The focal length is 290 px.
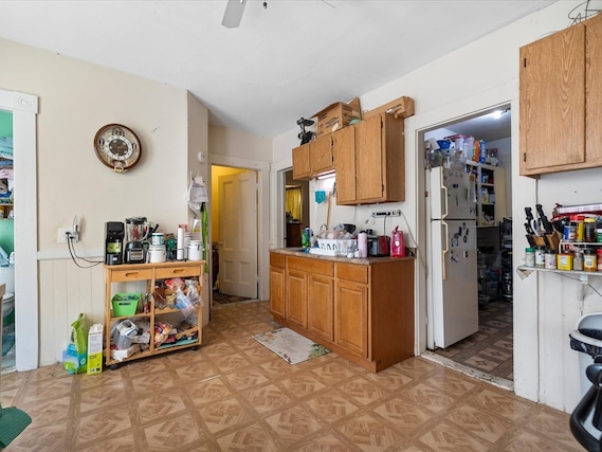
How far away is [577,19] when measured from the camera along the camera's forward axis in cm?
189

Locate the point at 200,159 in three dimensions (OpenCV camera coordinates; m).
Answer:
(-1.24, -0.81, 3.45)

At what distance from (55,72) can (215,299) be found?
355 centimetres

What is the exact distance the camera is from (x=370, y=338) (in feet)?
7.82

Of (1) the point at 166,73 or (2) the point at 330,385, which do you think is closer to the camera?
(2) the point at 330,385

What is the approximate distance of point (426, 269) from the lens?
2833 millimetres

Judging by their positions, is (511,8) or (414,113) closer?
(511,8)

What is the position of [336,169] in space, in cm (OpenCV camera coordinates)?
(38, -61, 317)

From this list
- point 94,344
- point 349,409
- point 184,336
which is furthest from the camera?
point 184,336

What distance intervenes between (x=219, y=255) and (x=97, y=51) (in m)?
3.43

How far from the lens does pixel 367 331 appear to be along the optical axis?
2401mm

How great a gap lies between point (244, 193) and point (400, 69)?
9.38ft

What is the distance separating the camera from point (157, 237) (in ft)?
8.73

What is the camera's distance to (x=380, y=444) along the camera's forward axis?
1.61 m

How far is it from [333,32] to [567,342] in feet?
8.87

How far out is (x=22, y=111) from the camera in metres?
2.30

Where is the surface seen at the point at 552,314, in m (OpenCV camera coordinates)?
(1.68, 0.60, 2.02)

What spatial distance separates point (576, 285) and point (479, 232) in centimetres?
337

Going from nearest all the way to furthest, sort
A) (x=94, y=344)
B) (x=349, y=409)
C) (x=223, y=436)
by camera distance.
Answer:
(x=223, y=436) < (x=349, y=409) < (x=94, y=344)

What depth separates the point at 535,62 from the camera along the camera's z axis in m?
1.81

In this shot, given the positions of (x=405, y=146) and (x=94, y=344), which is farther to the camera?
(x=405, y=146)

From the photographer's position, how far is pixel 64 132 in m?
2.48

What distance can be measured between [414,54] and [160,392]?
3384 mm
